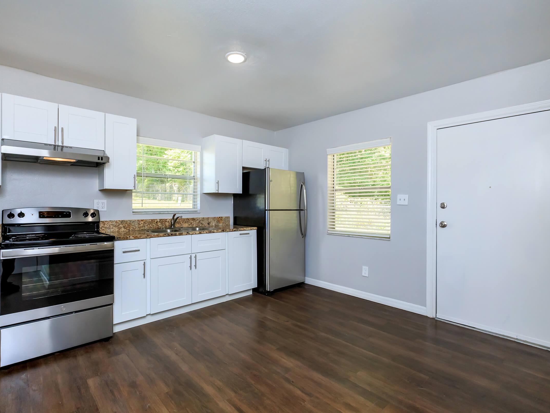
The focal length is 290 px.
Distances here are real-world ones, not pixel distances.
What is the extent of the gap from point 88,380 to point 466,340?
3.11 m

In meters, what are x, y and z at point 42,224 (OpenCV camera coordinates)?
(-2.16, 0.17, 2.63)

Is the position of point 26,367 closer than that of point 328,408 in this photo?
No

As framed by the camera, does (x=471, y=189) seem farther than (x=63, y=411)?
Yes

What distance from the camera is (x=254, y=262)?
396 centimetres

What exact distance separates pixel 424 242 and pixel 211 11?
303 cm

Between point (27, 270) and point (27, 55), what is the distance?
179 centimetres

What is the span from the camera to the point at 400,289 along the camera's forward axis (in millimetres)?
3522

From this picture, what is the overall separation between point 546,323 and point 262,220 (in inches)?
116

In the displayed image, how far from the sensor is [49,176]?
9.19ft

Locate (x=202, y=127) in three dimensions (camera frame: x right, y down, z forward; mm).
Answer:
(-1022, -1104, 4073)

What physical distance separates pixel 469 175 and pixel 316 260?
87.0 inches

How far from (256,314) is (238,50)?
8.54ft

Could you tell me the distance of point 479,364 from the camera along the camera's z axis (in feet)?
7.67

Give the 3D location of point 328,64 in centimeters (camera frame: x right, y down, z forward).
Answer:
(47, -126, 262)

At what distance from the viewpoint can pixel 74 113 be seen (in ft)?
8.83

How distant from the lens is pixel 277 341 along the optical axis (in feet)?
8.58

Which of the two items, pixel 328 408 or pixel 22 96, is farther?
pixel 22 96

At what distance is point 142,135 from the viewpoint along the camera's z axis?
3.48 meters

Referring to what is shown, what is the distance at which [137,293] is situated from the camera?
2849mm

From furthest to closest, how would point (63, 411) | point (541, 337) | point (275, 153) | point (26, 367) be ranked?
point (275, 153)
point (541, 337)
point (26, 367)
point (63, 411)

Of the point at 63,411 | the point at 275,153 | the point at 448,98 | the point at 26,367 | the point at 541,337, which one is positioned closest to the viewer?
the point at 63,411

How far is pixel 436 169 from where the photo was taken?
3247 millimetres
